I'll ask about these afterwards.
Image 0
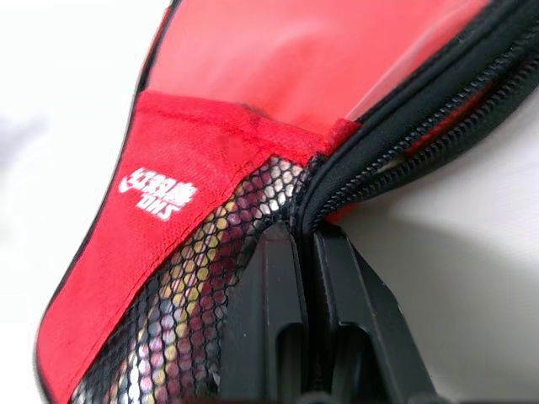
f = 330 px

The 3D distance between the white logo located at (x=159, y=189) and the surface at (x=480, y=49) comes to 9.9 cm.
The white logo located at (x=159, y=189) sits 11.7 cm from the camera.
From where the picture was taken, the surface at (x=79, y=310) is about 11.8 cm away.
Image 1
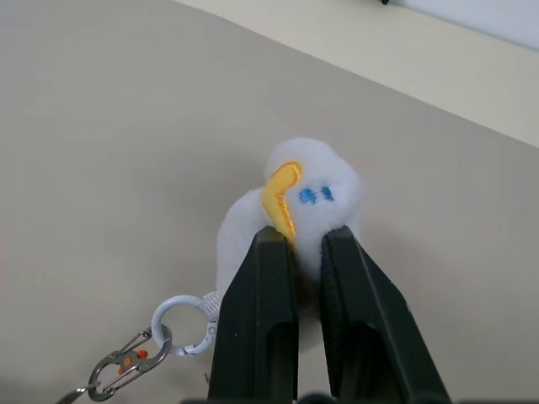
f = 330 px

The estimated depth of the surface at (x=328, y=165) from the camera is 9.5 cm.
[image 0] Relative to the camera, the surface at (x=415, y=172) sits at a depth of 7.7 cm.
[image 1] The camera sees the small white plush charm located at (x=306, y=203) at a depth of 8.1 cm.
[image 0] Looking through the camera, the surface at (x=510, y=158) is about 8.4 cm away.
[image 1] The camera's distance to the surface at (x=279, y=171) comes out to 9.6 cm.
